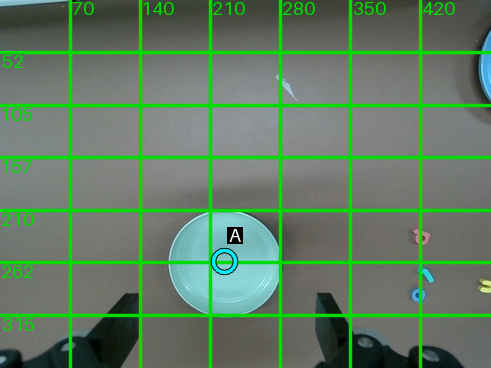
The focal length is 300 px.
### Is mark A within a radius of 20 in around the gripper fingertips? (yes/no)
yes

